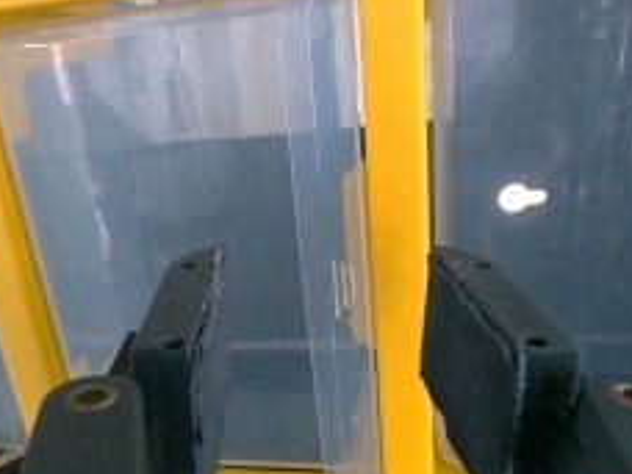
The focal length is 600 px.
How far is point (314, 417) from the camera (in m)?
0.148
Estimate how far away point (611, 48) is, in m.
0.115
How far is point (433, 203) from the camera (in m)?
0.125
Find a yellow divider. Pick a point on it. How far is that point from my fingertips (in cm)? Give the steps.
Where the fingertips would meet: at (326, 295), depth ≈ 11.2 cm
Yellow divider: at (395, 206), depth ≈ 12.0 cm
Forward = object depth - fingertip depth = 12.0 - 11.2 = 0.8 cm
Right of the fingertips ≈ 1.4 cm
Down from the fingertips ≈ -1.7 cm
Straight-line distance = √(forward² + right² + down²) = √(0.8² + 1.4² + (-1.7)²) = 2.3 cm
